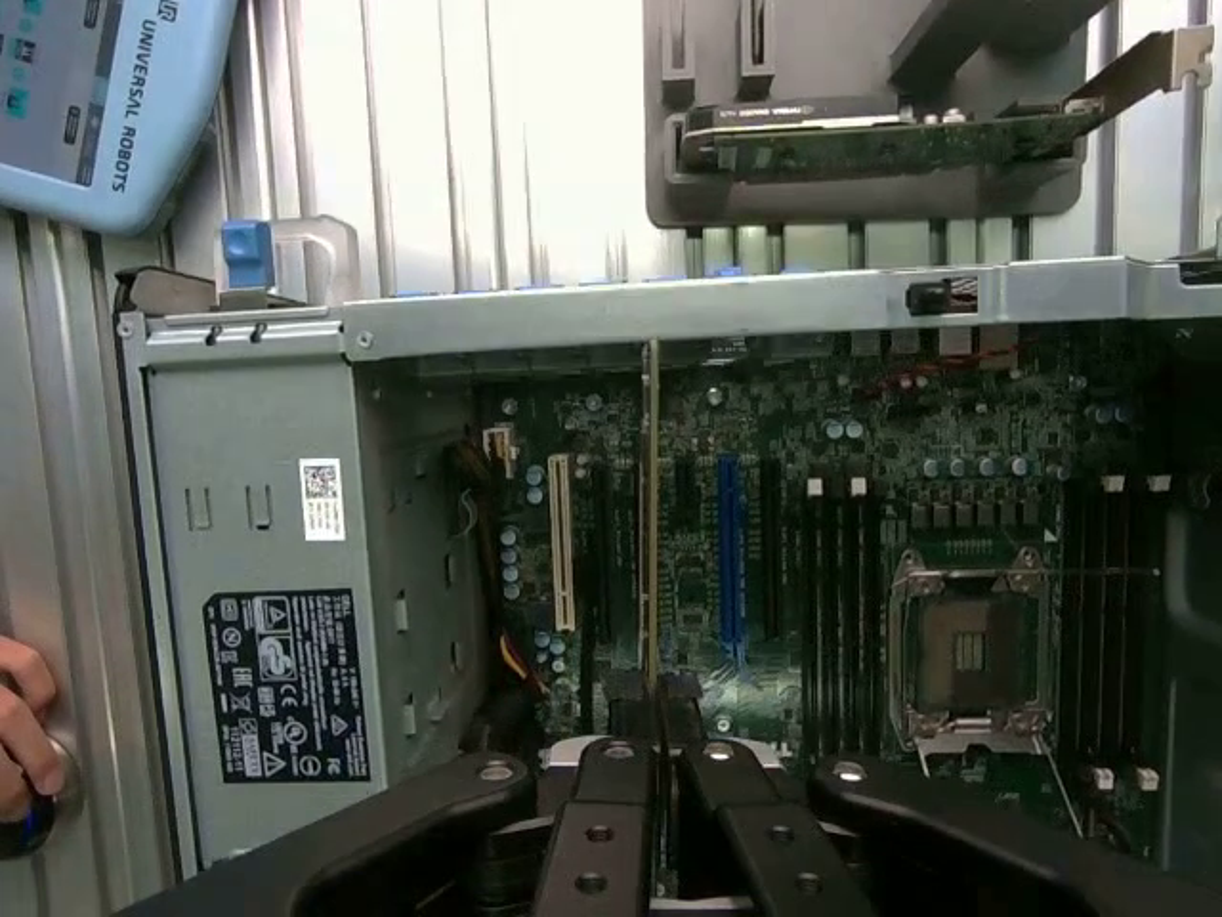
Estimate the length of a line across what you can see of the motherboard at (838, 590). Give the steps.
True size ≈ 31.9 cm
Endpoints: (501, 590), (1159, 590)
Size in the image = 1159 − 501 = 658 px
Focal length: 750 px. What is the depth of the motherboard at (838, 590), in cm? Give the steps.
Distance from the camera = focal length × true size ÷ size in the image = 750 × 31.9 ÷ 658 = 36.4 cm
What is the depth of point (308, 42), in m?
0.38
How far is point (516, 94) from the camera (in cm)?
37.5
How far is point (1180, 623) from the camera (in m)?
0.35
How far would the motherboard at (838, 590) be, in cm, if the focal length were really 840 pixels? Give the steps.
Distance from the camera = focal length × true size ÷ size in the image = 840 × 31.9 ÷ 658 = 40.7 cm
